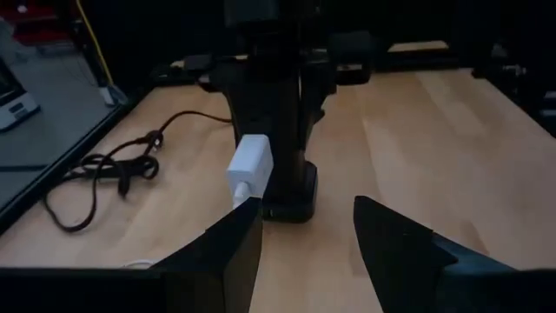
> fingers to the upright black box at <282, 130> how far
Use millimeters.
145 millimetres
